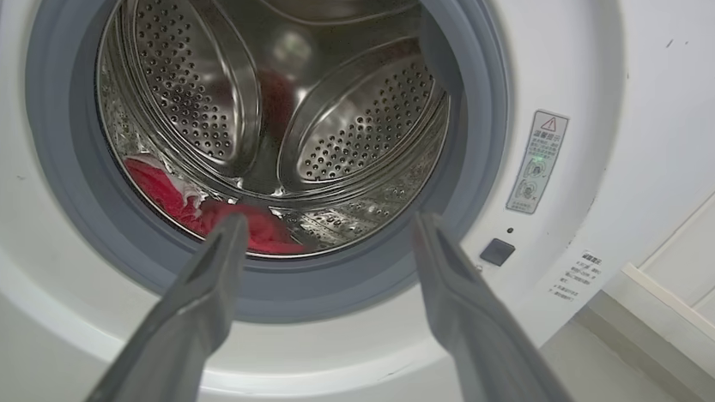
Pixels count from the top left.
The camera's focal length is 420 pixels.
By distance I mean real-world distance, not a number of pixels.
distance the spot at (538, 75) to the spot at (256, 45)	46 cm
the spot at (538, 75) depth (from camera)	29 cm
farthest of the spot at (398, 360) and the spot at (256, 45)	The spot at (256, 45)
